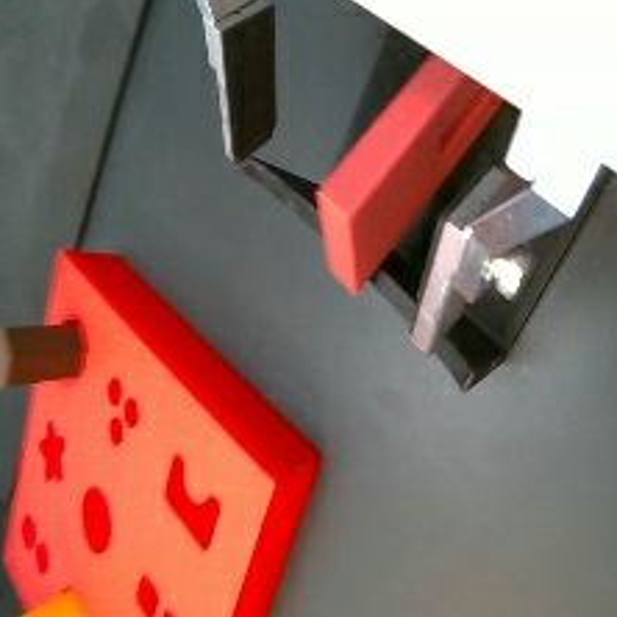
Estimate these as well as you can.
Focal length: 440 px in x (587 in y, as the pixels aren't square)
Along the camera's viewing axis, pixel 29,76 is 0.341 m out.
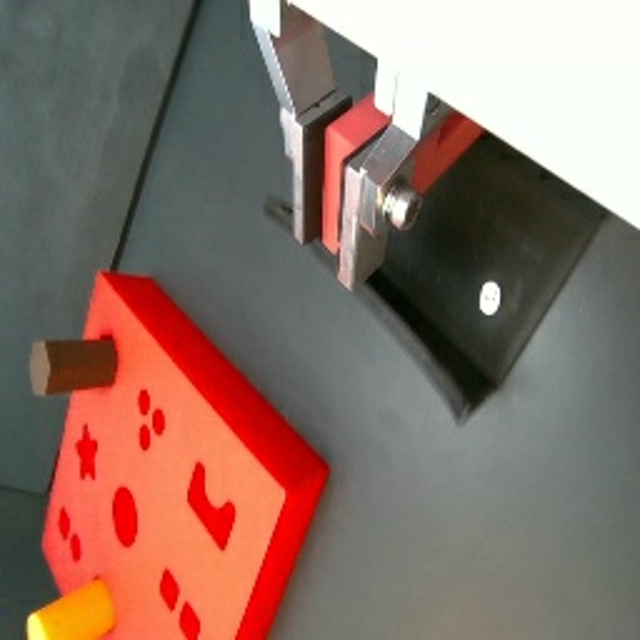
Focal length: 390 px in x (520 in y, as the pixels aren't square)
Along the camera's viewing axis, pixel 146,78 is 0.344 m out.
